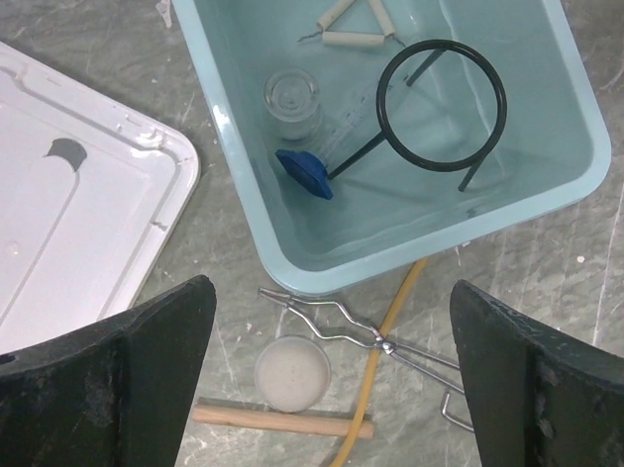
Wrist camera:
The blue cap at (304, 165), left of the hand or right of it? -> Left
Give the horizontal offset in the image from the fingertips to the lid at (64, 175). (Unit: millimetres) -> Left 234 mm
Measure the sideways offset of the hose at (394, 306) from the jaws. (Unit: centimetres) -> Right 4.5 cm
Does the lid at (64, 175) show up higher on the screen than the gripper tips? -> Yes
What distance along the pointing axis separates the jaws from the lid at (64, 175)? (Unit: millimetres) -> ~180 mm
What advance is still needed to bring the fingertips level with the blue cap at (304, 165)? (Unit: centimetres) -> ~16.7 cm
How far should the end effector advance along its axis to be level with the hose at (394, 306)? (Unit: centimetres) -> ~10.9 cm
